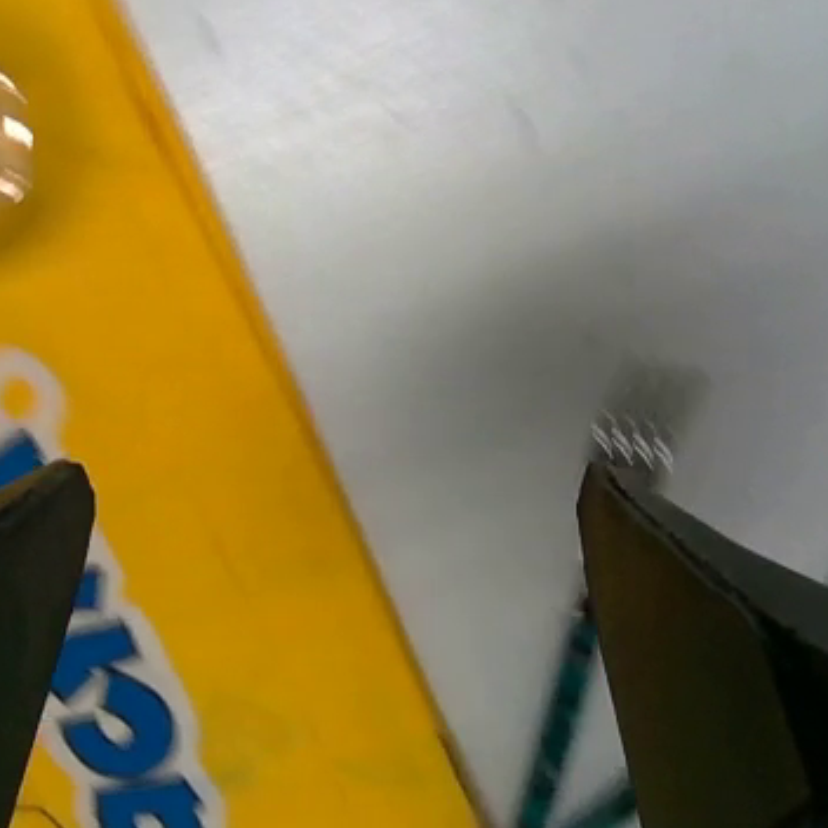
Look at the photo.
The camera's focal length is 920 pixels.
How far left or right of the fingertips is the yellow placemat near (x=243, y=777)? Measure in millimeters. Left: 43 millimeters
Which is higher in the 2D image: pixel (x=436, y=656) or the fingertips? The fingertips
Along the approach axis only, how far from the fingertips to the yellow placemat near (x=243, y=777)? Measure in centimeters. About 2.4 centimeters
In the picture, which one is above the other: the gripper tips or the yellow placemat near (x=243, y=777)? The gripper tips
